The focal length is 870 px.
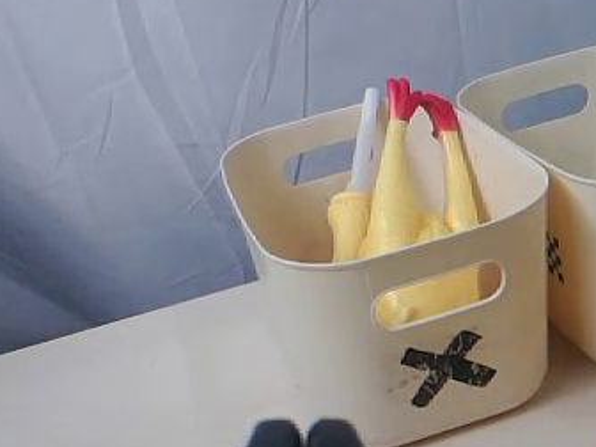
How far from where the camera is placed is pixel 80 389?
67.0cm

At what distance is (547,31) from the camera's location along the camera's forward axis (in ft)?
2.91

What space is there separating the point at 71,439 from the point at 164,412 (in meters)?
0.07

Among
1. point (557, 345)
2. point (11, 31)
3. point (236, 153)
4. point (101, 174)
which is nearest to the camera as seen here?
point (557, 345)

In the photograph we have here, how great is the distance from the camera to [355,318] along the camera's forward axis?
1.595 feet

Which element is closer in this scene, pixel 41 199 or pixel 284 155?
pixel 284 155

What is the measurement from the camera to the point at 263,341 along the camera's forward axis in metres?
0.68

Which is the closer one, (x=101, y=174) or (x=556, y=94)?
(x=556, y=94)

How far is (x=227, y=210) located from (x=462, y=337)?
44.5cm

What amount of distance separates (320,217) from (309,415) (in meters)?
0.19

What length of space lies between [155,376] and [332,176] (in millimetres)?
212

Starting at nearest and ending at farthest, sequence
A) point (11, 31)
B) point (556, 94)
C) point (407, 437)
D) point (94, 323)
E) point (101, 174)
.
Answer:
1. point (407, 437)
2. point (556, 94)
3. point (11, 31)
4. point (101, 174)
5. point (94, 323)

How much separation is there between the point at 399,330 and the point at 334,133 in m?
0.25

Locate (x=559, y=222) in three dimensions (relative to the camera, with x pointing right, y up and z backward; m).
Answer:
(0.162, 0.000, -0.544)

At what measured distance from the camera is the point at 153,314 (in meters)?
0.76

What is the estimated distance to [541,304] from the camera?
53.0cm

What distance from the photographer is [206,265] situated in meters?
0.94

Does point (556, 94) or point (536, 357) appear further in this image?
point (556, 94)

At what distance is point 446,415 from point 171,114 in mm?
444

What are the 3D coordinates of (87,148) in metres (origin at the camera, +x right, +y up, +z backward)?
(-0.207, 0.074, -0.863)

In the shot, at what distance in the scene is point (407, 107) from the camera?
0.62m

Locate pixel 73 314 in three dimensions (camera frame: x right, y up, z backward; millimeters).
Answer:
(-269, -110, -1046)

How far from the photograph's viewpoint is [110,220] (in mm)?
907
